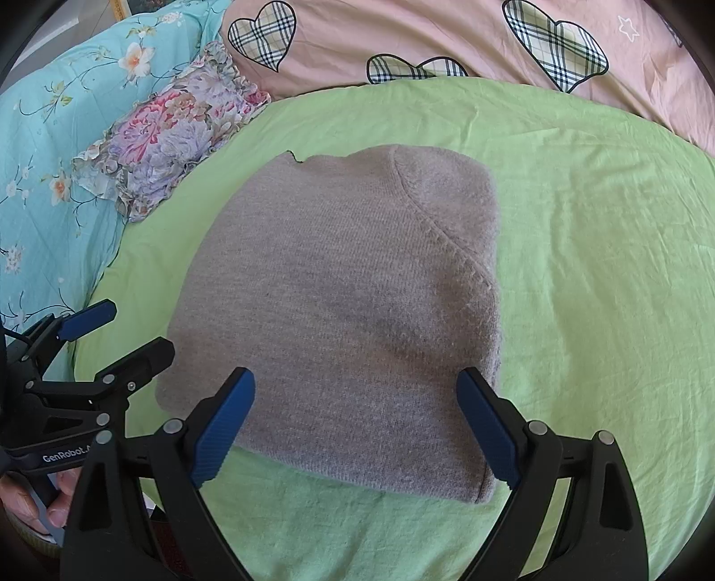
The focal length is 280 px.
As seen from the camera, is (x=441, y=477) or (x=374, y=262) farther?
(x=374, y=262)

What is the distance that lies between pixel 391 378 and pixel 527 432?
0.251ft

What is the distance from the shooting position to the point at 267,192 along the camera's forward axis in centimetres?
21.0

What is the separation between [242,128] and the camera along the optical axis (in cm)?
51.7

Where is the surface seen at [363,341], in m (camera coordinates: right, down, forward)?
(0.004, 0.024, 0.141)

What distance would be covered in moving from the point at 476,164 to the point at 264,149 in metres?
0.361

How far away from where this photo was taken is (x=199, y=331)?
16.3 cm

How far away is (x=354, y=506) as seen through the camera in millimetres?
124

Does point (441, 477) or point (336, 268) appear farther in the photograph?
point (336, 268)

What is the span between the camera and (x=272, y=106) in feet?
1.708

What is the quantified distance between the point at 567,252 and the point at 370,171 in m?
0.195

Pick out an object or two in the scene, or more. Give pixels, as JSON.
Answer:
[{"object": "green sheet", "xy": [604, 268]}]

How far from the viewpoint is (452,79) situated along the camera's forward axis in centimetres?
37.1

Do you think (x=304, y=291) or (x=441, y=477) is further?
(x=304, y=291)

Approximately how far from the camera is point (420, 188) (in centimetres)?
18.8

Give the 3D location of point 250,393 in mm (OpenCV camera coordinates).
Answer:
(-44, 42, 103)

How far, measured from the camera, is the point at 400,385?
0.426 ft

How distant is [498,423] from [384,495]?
0.314 ft
